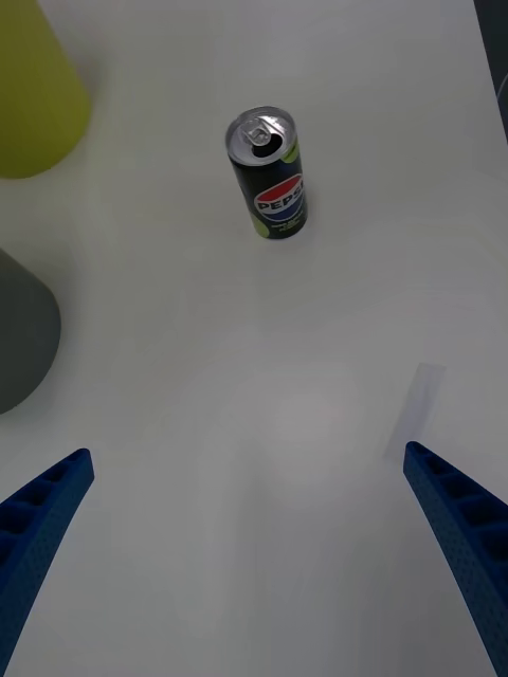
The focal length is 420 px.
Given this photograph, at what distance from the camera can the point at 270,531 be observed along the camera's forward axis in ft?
1.027

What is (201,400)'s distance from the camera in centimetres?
35.5

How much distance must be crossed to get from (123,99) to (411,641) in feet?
1.924

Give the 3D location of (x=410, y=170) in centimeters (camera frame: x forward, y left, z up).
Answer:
(37.7, -14.4, 15.5)

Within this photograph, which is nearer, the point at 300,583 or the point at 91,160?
the point at 300,583

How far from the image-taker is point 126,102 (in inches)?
18.99

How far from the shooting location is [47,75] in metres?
0.414

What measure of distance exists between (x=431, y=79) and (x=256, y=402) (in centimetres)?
35.5

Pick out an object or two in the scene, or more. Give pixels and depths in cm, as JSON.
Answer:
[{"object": "can", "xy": [269, 176], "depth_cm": 30.1}, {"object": "green bin", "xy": [32, 91], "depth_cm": 40.7}]

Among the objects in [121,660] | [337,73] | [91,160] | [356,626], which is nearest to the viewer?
[356,626]

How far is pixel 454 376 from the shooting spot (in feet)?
1.039

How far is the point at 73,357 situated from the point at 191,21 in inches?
16.82

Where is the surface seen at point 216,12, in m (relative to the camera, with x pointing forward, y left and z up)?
(0.495, 0.044, 0.396)

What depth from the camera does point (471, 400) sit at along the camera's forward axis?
0.309 metres

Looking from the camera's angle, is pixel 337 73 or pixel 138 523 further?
pixel 337 73

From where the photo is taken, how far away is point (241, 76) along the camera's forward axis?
1.494ft

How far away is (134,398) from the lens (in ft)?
1.214

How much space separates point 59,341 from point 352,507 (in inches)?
12.10
